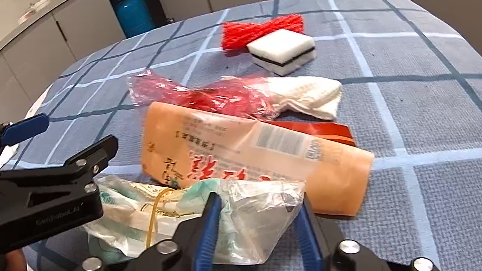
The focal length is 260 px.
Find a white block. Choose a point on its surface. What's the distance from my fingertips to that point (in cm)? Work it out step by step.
Where the fingertips would meet: at (257, 207), depth ≈ 12.9 cm
White block: at (280, 51), depth ≈ 25.8 cm
Forward = object depth - fingertip depth = 25.8 - 12.9 = 12.9 cm
Right of the fingertips ≈ 2.6 cm
Down from the fingertips ≈ -12.7 cm
Straight-line distance = √(forward² + right² + down²) = √(12.9² + 2.6² + (-12.7)²) = 18.3 cm
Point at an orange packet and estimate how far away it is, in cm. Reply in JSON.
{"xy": [189, 146], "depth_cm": 17.3}
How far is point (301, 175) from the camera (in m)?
0.141
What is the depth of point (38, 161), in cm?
28.2
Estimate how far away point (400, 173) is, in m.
0.152
